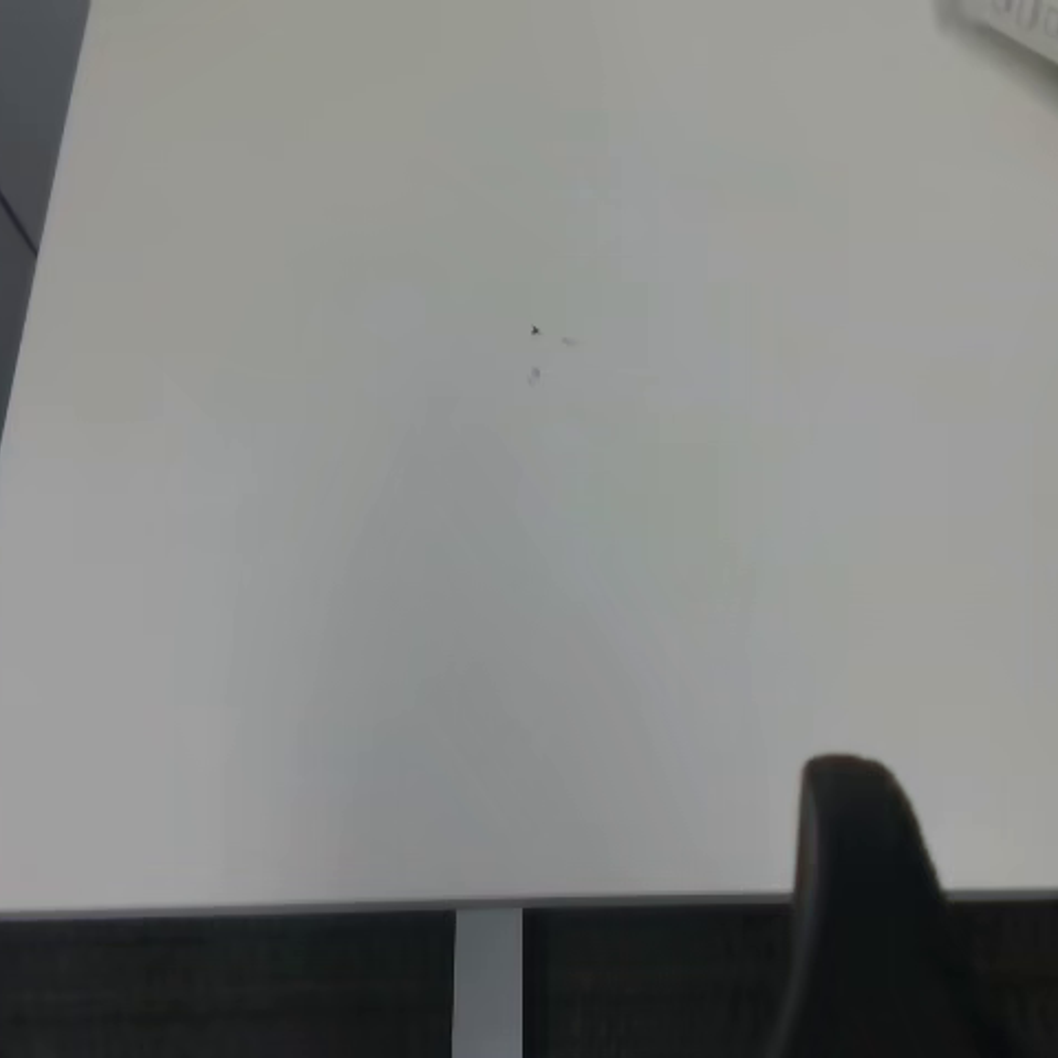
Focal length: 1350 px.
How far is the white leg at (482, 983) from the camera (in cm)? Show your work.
Actual size ≈ 6.1 cm
Endpoints: (455, 983), (521, 983)
Apparent size = 521 - 455 = 66 px
Depth = focal length * actual size / apparent size = 1350 * 6.1 / 66 = 124.8 cm
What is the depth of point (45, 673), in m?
0.519
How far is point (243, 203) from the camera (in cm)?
61.3
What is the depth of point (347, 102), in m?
0.635
